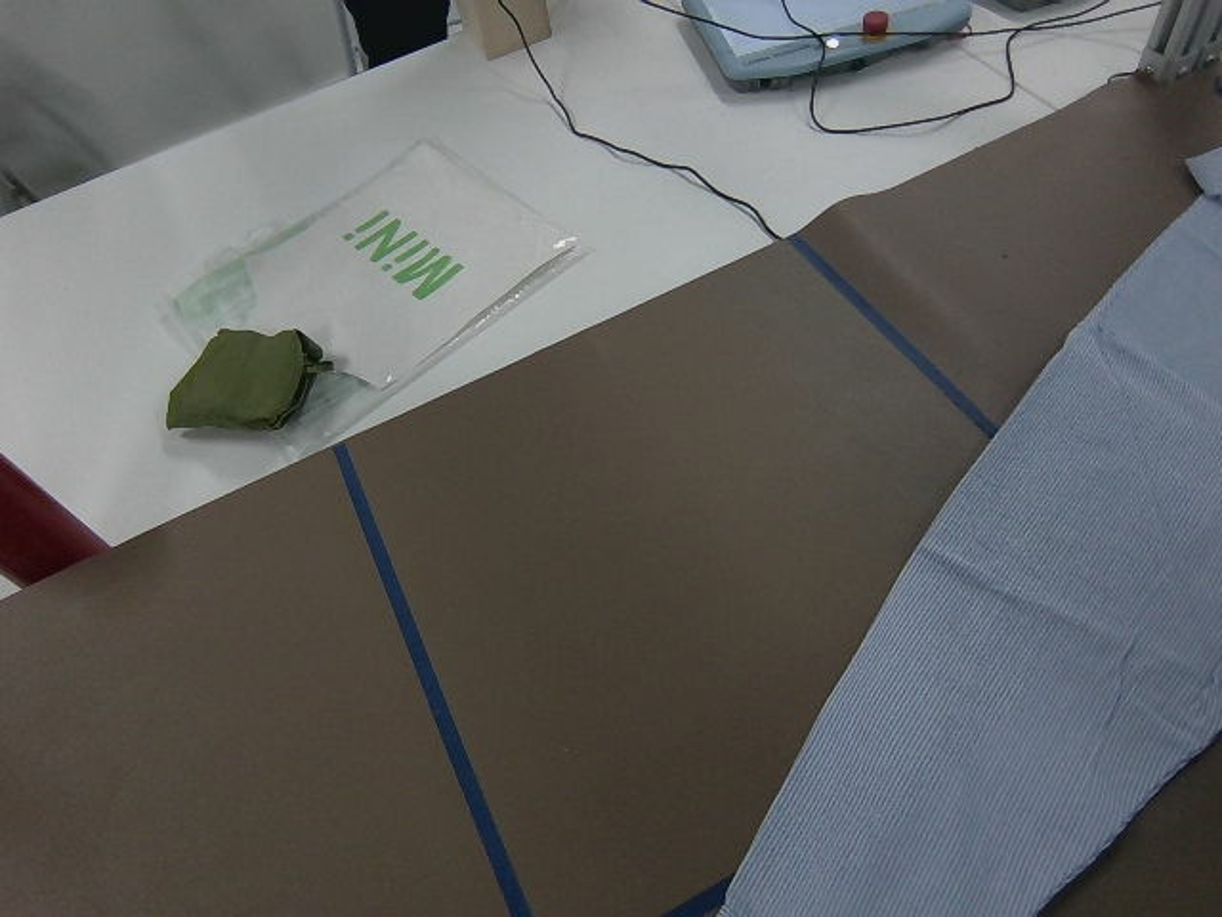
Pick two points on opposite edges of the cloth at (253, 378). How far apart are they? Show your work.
Physical size ~ 11.7 cm
Edge pixels: (185, 377), (312, 380)
Size in the image = sqrt((312 - 185)**2 + (380 - 377)**2) = 127 px
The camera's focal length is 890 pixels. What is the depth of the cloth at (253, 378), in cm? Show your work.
Distance from the camera = focal length * physical size / size in the image = 890 * 11.7 / 127 = 82.0 cm
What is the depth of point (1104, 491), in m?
0.558
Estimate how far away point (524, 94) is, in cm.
108.9
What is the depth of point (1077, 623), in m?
0.512
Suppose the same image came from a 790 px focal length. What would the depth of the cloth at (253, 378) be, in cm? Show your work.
Distance from the camera = focal length * physical size / size in the image = 790 * 11.7 / 127 = 72.8 cm
